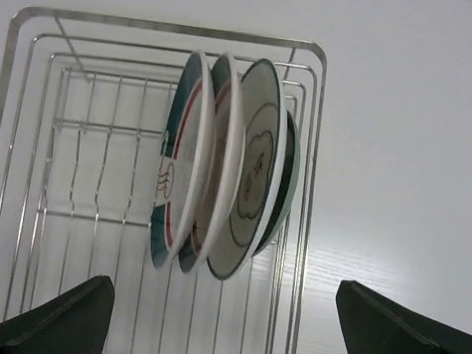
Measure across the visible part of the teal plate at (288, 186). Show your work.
Real span ≈ 10.1 cm
Edges: (269, 243), (296, 128)
Span in pixels = √((296 − 269)² + (243 − 128)²) = 118 px
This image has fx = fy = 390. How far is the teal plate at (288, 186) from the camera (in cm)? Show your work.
Depth = focal length × real span / span in pixels = 390 × 10.1 / 118 = 33.4 cm
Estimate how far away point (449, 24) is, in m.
0.49
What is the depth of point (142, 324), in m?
0.45
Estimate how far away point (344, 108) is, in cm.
47.7
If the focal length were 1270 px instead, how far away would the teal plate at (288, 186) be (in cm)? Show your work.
Depth = focal length × real span / span in pixels = 1270 × 10.1 / 118 = 108.7 cm
